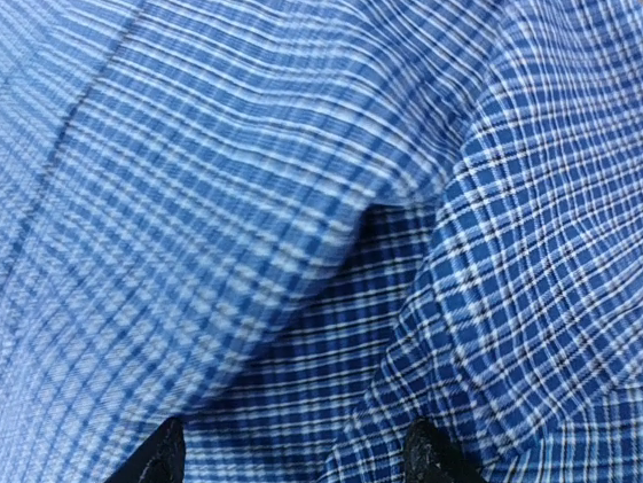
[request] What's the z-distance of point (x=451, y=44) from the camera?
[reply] 0.110 m
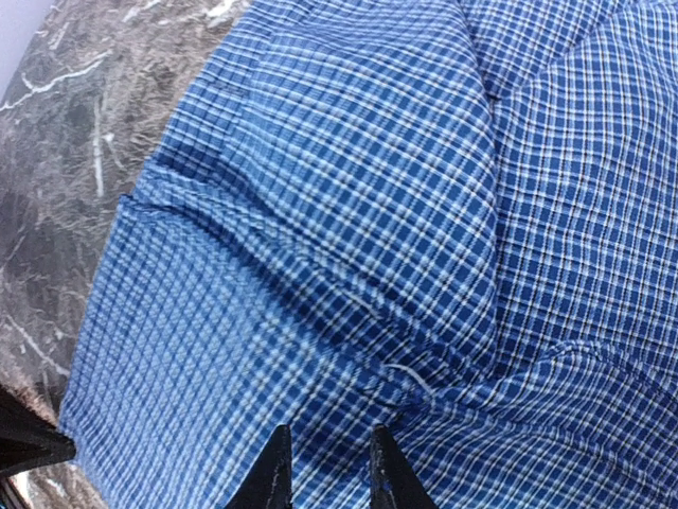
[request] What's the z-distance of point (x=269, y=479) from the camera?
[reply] 0.065 m
